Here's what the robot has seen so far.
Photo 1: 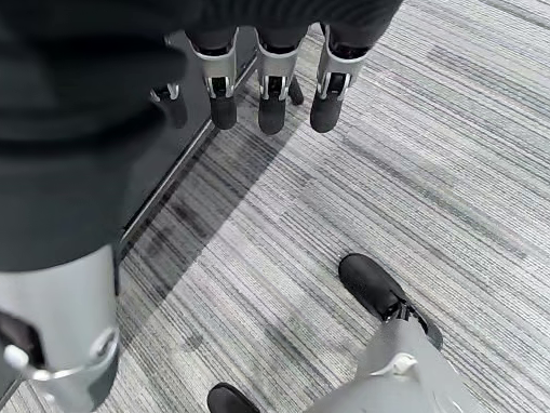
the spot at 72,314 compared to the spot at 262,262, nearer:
The spot at 72,314
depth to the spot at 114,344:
96 mm
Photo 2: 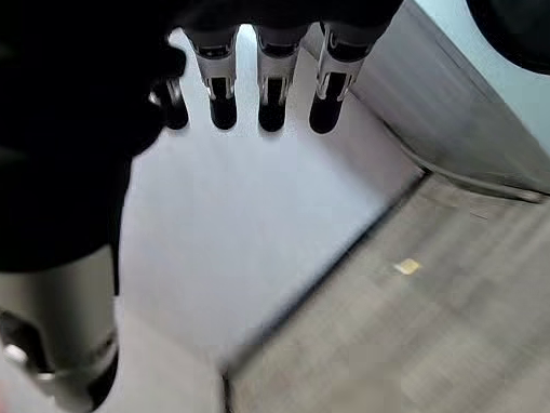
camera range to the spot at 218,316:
1409 mm
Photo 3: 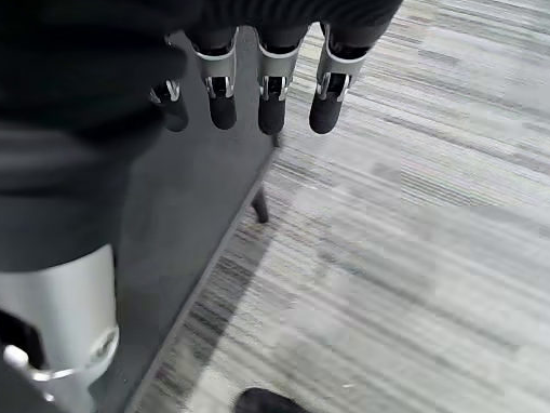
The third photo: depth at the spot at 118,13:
51 mm
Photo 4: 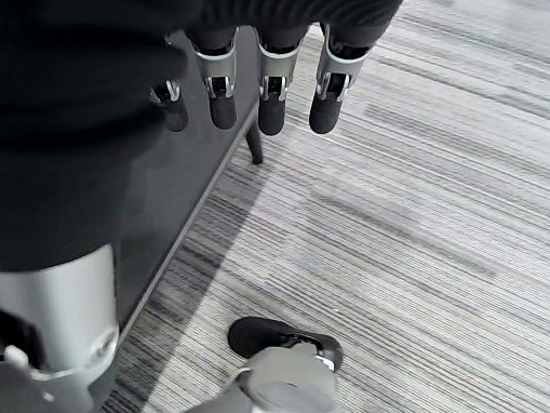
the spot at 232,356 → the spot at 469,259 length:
436 mm
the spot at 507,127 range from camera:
689 mm
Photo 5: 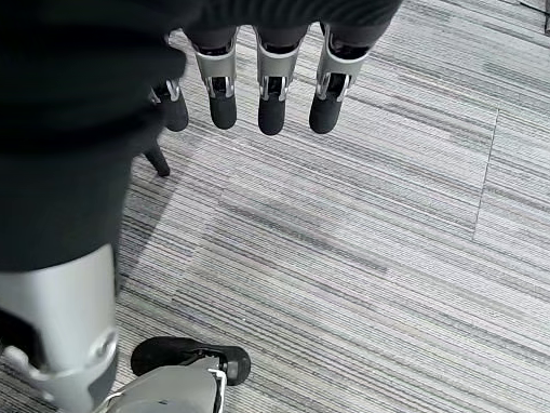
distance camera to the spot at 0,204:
53 mm
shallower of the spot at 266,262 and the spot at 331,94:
The spot at 331,94
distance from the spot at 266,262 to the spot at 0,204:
569 mm
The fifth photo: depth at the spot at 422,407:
562 mm
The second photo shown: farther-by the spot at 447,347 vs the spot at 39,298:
718 mm
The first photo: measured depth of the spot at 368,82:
662 mm
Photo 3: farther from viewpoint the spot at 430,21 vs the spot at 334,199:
The spot at 430,21
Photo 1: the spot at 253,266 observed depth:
660 mm
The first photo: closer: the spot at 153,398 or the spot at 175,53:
The spot at 175,53
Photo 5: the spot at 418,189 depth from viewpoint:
683 mm
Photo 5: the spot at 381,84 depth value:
757 mm
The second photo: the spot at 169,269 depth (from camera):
1323 mm
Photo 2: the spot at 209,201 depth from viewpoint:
1295 mm
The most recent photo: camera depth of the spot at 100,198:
65 mm
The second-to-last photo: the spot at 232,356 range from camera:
581 mm
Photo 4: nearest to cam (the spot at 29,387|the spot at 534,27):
The spot at 29,387
